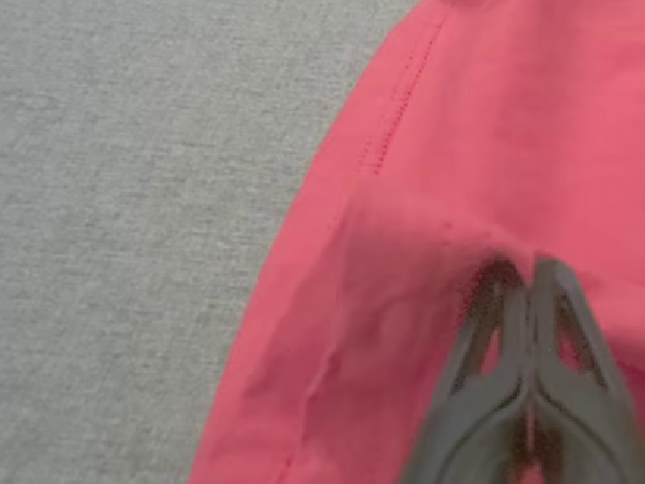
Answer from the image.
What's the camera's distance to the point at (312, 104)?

20.6 cm

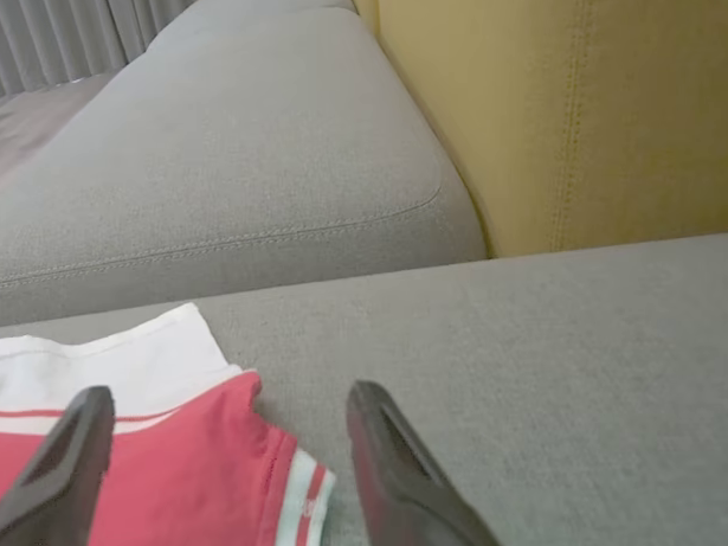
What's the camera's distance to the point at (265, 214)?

51.5 cm

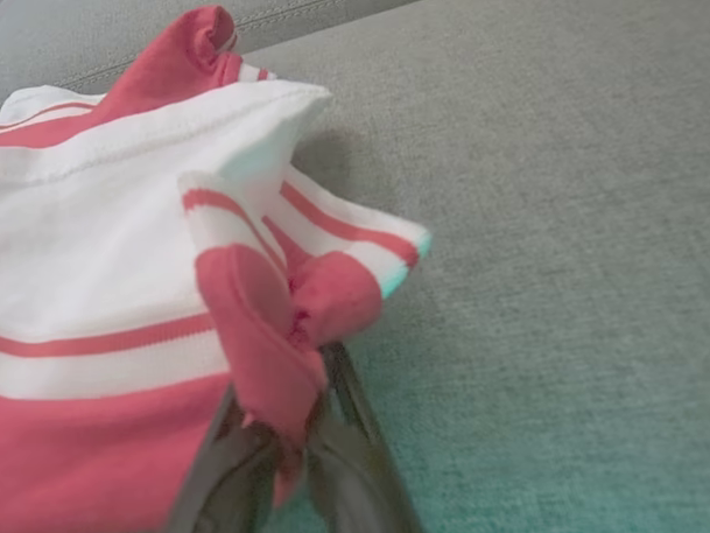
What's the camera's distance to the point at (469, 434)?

10.8 cm

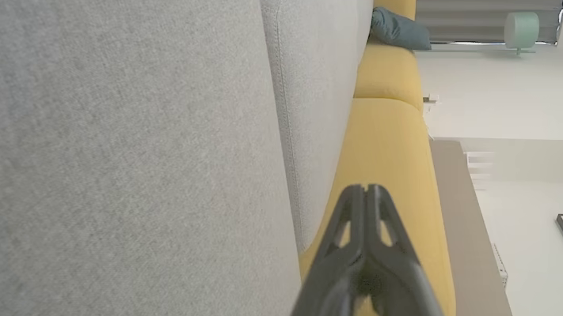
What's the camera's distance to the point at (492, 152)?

193.0 cm

